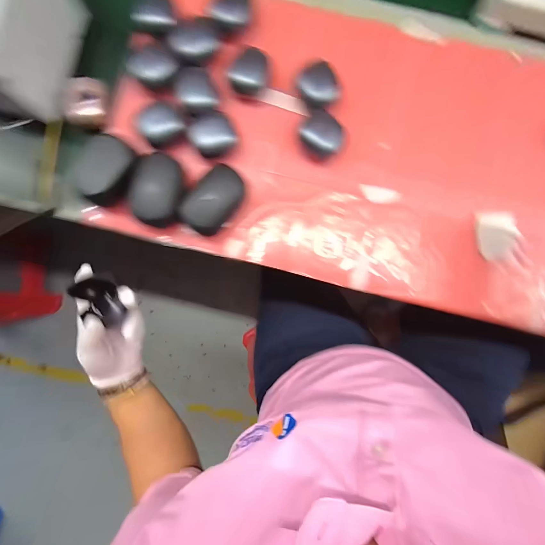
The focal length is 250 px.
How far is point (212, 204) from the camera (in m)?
0.29
